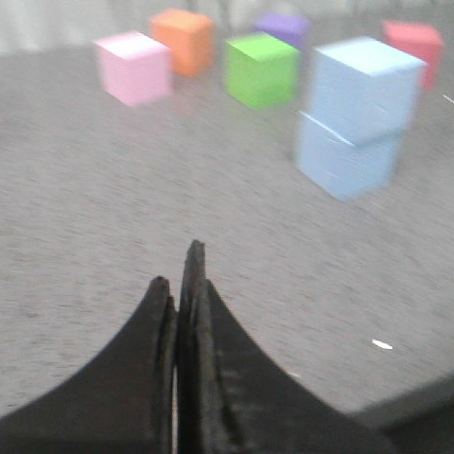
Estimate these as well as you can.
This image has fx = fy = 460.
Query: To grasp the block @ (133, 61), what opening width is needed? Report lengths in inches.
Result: 3.7 inches.
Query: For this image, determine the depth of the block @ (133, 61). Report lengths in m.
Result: 0.542 metres.
